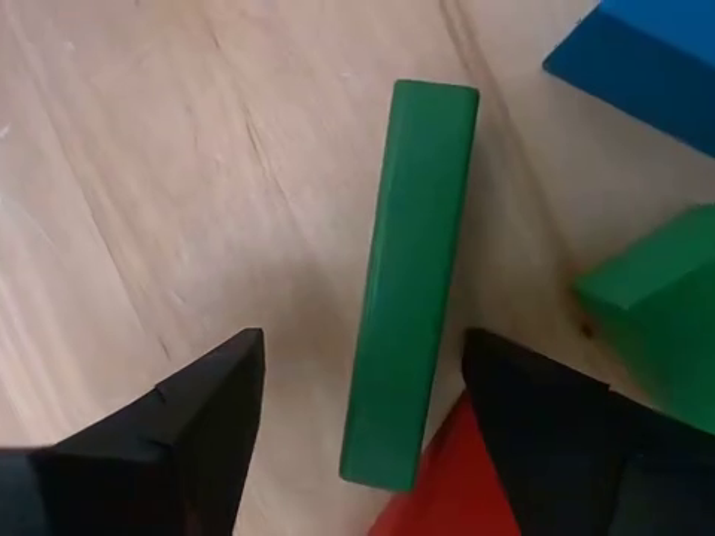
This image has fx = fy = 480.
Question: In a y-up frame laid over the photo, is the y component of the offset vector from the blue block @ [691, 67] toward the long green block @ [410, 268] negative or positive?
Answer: negative

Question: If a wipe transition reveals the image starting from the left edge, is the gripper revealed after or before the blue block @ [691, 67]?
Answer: before

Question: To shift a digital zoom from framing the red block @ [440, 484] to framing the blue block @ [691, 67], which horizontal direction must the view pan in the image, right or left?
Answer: right

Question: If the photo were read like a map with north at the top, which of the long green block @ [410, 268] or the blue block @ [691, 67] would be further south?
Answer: the long green block

